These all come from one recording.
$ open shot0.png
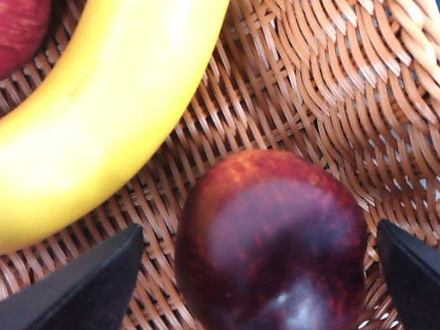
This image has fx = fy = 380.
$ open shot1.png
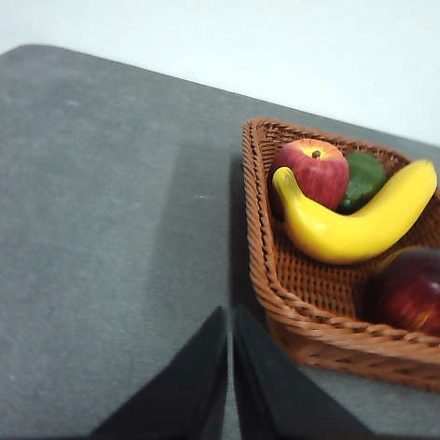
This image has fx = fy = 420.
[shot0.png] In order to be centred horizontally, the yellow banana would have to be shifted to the right.
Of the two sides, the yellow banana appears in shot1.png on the right.
